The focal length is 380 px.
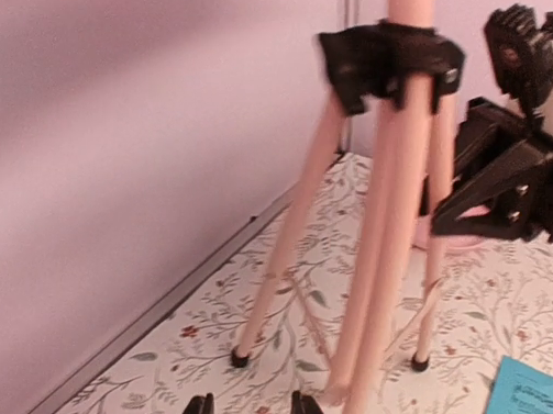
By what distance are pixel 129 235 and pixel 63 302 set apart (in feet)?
0.33

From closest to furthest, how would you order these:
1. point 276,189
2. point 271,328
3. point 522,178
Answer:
point 522,178 → point 271,328 → point 276,189

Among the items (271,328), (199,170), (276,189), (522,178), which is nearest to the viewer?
(522,178)

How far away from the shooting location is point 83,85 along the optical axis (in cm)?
27.8

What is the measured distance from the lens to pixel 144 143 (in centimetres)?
36.0

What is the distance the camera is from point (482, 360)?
1.150ft

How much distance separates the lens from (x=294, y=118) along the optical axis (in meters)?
0.60

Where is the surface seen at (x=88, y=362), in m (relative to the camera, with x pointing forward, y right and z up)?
(0.355, -0.208, -0.174)

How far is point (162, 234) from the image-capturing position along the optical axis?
42.1 centimetres

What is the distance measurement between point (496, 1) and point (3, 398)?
33.67 inches

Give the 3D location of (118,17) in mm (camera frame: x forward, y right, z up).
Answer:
(282, -137, 170)

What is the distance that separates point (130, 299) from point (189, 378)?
0.399 feet

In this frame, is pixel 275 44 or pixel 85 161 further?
pixel 275 44

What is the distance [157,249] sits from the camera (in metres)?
0.42

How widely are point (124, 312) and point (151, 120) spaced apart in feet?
0.73

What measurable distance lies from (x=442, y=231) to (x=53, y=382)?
0.40 meters

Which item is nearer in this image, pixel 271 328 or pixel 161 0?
pixel 161 0

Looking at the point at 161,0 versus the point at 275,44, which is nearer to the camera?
the point at 161,0

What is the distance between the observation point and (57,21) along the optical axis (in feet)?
0.77

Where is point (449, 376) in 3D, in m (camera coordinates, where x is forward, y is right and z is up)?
(0.338, 0.184, -0.175)

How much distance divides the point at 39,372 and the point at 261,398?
23.1 centimetres

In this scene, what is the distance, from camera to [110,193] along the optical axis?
13.40 inches

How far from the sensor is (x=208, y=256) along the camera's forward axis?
0.51 metres
